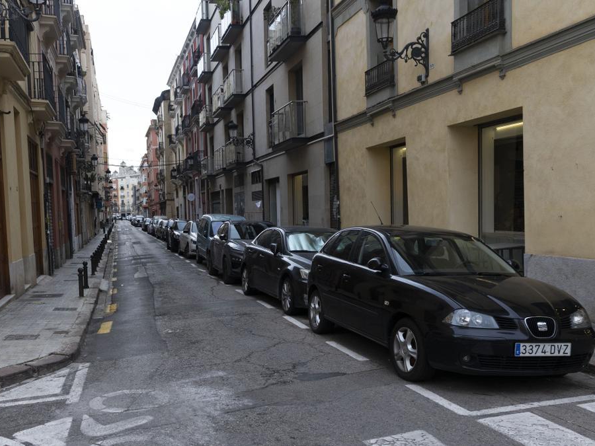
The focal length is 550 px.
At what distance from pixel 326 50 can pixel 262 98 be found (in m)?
6.93

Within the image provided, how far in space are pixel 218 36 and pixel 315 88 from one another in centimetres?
1358

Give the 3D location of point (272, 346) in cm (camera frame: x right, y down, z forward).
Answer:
(-32, 160, 706)

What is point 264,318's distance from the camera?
896cm

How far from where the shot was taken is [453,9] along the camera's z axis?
426 inches

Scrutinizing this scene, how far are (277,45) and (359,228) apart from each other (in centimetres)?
1348

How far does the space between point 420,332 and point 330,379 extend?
106cm

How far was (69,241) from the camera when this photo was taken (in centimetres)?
2435

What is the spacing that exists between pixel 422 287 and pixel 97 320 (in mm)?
6336

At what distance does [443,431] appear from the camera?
13.7 feet

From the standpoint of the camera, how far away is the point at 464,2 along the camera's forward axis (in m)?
10.8

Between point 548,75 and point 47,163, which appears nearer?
point 548,75

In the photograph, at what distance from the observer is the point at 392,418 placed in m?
4.46

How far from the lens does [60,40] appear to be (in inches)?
985

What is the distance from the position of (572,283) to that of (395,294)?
3.90 meters

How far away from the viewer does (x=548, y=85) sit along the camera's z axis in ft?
28.2

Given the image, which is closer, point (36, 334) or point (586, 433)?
point (586, 433)

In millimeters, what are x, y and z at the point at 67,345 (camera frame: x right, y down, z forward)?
(-2979, 1589, 6989)

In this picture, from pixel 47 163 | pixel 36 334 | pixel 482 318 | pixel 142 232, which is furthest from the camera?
pixel 142 232

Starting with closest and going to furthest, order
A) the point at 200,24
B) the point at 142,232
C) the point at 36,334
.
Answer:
the point at 36,334, the point at 200,24, the point at 142,232

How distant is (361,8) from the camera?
14.5 meters

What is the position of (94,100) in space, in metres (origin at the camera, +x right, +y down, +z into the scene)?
(-22.00, -13.27, 58.78)

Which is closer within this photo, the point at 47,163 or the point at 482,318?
the point at 482,318
